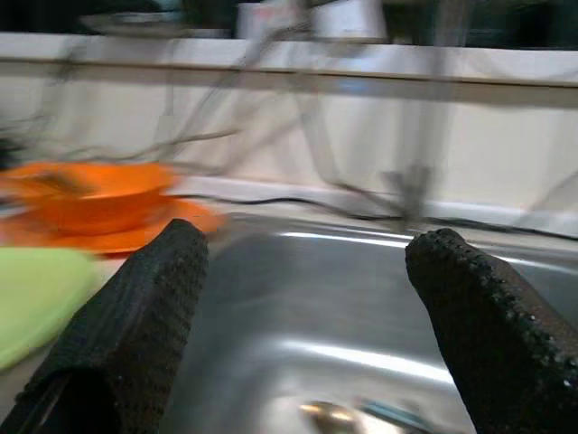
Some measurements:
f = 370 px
The depth at pixel <237, 382> is 0.418 m.
The depth at pixel <428, 260> is 0.093 m.
The depth at pixel <360, 169> is 0.535 m.
The depth at pixel <369, 59> is 0.466 m.
The depth at pixel <248, 182> is 0.570 m.
The depth at pixel <562, 275> is 0.406 m.
Pixel <143, 293> lies at roughly 0.064 m from the camera.
